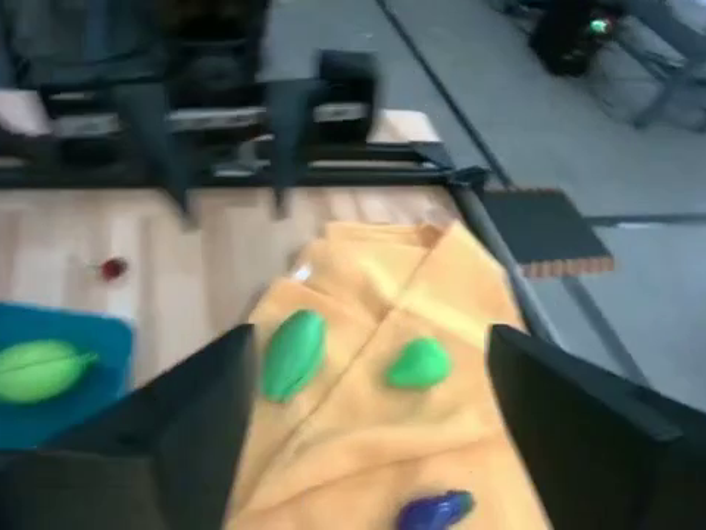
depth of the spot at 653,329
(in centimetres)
194.4 centimetres.
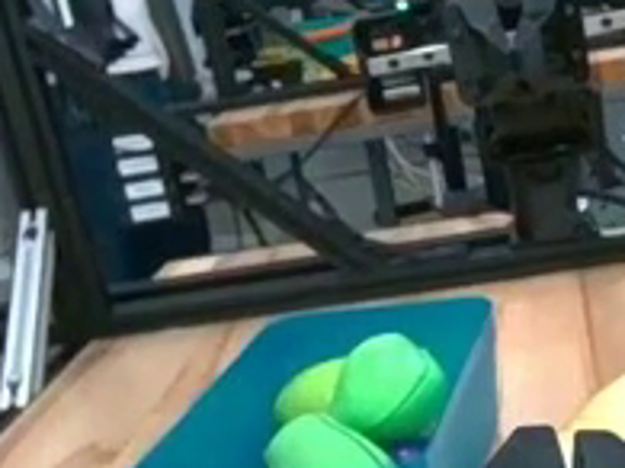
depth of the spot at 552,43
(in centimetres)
54.8 centimetres.
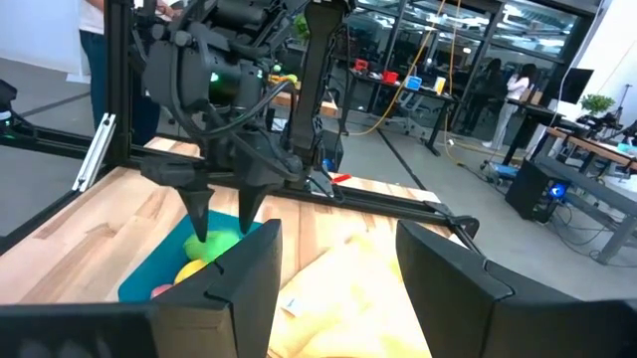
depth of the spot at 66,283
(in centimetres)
38.0 centimetres.
